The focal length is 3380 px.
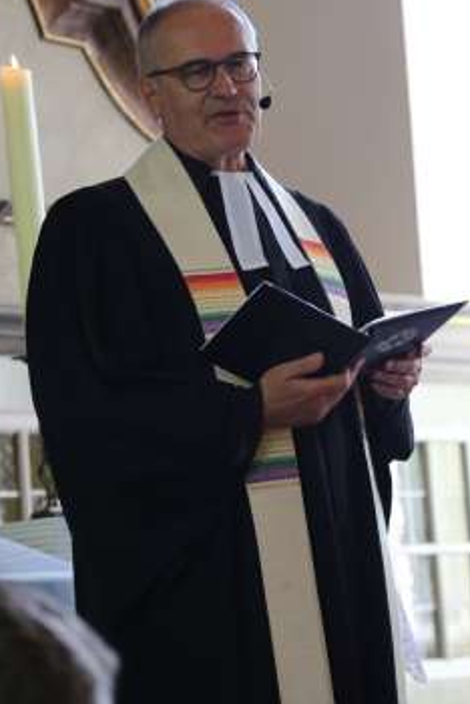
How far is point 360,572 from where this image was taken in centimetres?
542

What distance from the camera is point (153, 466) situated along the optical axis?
16.7 ft

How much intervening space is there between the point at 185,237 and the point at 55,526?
0.74 metres

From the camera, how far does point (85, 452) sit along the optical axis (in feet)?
16.8

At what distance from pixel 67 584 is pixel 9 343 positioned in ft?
12.3

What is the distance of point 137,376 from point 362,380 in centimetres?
47

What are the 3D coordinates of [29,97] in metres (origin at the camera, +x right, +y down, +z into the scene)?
(-0.38, -0.47, 6.21)

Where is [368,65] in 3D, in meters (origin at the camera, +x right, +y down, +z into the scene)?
(0.47, -1.00, 11.77)

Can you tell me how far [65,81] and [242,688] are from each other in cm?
485

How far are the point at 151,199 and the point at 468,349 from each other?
5758 mm

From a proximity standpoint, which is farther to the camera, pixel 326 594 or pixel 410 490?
pixel 410 490

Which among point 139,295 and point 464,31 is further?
point 464,31

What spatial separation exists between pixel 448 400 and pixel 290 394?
6344mm

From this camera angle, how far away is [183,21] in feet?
18.3

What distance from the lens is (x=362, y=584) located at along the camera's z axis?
540cm

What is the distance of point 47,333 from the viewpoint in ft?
17.3

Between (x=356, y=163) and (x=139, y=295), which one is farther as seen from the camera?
(x=356, y=163)

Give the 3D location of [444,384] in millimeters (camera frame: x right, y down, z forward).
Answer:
(704, 108, 11348)

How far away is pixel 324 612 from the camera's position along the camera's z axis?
17.4 ft

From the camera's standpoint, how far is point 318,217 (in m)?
5.90

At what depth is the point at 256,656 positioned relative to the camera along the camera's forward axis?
516cm
